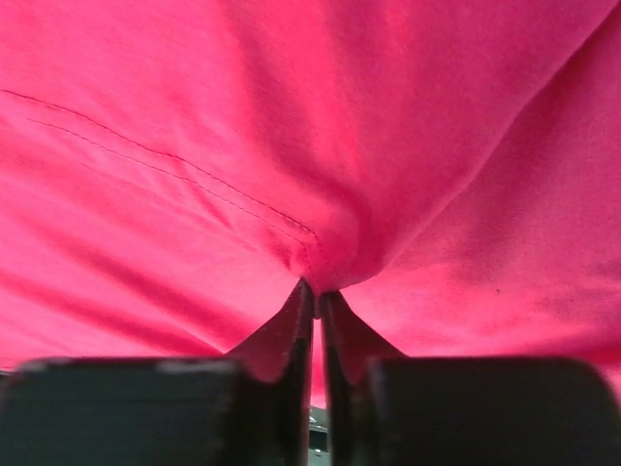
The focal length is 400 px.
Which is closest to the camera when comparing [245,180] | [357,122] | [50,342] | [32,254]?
[357,122]

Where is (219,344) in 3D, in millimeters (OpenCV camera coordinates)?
(-47, 58, 209)

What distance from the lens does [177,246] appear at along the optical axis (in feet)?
0.548

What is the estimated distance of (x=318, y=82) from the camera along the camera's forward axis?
0.102m

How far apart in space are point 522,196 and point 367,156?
1.73 inches

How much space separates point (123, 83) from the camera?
0.380ft

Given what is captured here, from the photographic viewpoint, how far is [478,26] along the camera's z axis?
0.274ft

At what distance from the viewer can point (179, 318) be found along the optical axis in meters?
0.203

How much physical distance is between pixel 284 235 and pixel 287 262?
0.016 m

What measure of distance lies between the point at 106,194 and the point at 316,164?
88 mm

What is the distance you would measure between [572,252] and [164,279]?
164 millimetres

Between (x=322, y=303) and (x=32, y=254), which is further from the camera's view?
(x=32, y=254)

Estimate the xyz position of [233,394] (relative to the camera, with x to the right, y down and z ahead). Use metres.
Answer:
(-0.006, 0.013, 0.032)

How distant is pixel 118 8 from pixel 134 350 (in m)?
0.206

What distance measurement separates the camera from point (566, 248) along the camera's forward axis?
0.386ft

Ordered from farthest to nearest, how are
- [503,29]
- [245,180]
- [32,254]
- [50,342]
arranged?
[50,342]
[32,254]
[245,180]
[503,29]

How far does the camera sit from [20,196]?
6.66 inches

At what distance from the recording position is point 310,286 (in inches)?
5.39

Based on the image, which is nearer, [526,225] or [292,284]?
[526,225]

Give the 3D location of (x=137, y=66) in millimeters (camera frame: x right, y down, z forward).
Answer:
(-48, -46, 111)

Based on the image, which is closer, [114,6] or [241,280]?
[114,6]

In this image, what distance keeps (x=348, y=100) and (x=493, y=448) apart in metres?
0.090

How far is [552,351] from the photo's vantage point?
0.152 meters
